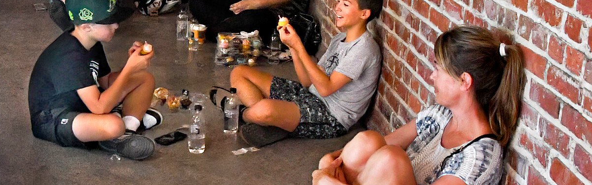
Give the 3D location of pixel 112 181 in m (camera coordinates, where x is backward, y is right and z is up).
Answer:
(-3.09, -0.75, -0.37)

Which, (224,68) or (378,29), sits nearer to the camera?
(378,29)

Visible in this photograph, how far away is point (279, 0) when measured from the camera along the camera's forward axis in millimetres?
4947

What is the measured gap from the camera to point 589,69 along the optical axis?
5.71 feet

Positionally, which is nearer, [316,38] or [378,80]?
[378,80]

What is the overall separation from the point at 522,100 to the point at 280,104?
60.6 inches

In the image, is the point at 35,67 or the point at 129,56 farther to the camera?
the point at 129,56

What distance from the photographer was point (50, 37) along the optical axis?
17.1ft

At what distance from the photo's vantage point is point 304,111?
3504 mm

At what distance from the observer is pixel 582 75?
5.83ft

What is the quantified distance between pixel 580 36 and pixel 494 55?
38 cm

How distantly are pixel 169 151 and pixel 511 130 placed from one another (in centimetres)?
174

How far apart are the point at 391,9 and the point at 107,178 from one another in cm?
143

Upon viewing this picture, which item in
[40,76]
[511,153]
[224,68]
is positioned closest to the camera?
[511,153]

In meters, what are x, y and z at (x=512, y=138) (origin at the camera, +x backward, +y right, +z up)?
(-2.18, 0.64, -0.14)

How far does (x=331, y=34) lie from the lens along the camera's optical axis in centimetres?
451

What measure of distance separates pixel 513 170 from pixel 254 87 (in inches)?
70.0

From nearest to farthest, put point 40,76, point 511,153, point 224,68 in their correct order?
point 511,153
point 40,76
point 224,68

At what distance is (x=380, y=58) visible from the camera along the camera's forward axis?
11.4ft

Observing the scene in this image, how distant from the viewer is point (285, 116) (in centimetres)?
345

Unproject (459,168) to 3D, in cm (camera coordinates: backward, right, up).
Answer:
(-210, 46, -22)

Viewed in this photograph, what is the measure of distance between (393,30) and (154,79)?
1.41 meters

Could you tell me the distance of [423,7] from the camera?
2.90 metres
